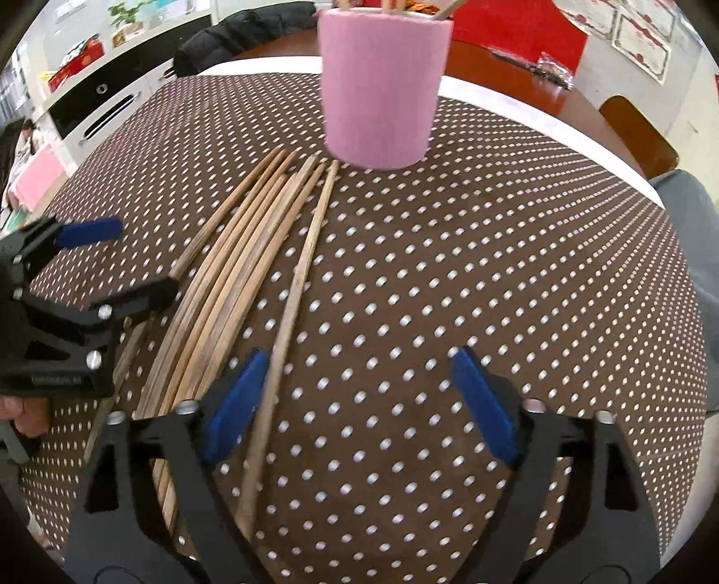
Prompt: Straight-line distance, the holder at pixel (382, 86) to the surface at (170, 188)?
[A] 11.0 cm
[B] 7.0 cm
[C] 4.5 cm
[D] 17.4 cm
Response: [D] 17.4 cm

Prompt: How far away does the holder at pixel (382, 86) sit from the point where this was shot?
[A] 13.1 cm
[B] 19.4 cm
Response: [A] 13.1 cm

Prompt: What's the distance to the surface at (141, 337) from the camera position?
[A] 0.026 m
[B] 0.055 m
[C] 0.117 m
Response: [C] 0.117 m

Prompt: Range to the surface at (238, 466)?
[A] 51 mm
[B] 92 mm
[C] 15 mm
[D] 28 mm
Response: [B] 92 mm

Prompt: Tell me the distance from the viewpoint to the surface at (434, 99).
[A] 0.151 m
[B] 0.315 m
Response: [A] 0.151 m

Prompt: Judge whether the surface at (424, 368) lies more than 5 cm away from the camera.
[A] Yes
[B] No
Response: [A] Yes

